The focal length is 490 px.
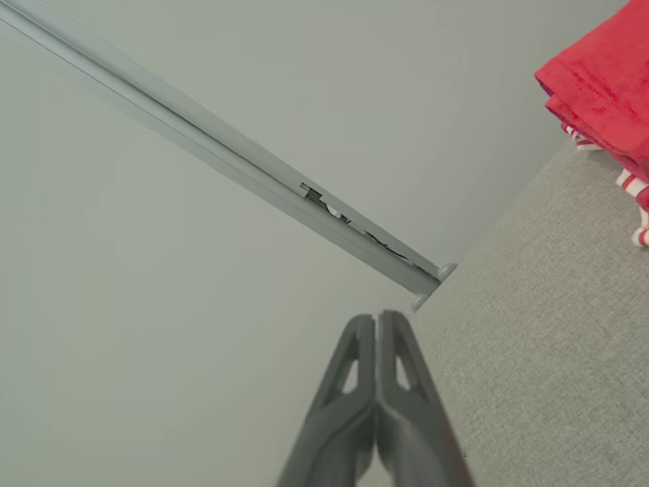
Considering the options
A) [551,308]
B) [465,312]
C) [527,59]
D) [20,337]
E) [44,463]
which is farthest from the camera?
[44,463]

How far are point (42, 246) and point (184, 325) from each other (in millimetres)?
254

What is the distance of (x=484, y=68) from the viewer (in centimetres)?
66.9

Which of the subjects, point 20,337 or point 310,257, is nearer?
point 310,257

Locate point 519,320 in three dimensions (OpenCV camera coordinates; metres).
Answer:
(0.119, 0.047, 0.289)

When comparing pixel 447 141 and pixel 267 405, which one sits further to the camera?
pixel 267 405

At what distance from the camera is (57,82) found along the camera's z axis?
738 millimetres

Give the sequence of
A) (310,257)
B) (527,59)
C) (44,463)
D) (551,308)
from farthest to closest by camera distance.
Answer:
(44,463)
(310,257)
(527,59)
(551,308)

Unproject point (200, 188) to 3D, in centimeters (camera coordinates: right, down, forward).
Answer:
(-18.8, -8.3, 77.9)

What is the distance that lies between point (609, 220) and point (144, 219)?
0.692 m

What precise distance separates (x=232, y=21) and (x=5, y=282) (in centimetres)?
57.3

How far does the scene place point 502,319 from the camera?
0.308 meters

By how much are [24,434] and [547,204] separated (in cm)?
104.7

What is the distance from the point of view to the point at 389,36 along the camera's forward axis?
66.7 centimetres

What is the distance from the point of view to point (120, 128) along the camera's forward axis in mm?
755

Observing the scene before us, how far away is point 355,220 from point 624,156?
54.6 cm

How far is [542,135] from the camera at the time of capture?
2.278 ft

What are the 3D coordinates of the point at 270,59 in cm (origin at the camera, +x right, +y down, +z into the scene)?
(-7.1, -24.9, 69.4)

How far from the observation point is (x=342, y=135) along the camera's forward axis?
0.724m

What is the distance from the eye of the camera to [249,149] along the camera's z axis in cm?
74.7

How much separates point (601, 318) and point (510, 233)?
0.527 feet

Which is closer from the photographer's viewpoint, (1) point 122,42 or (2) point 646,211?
(2) point 646,211

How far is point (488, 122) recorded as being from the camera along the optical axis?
2.281 feet
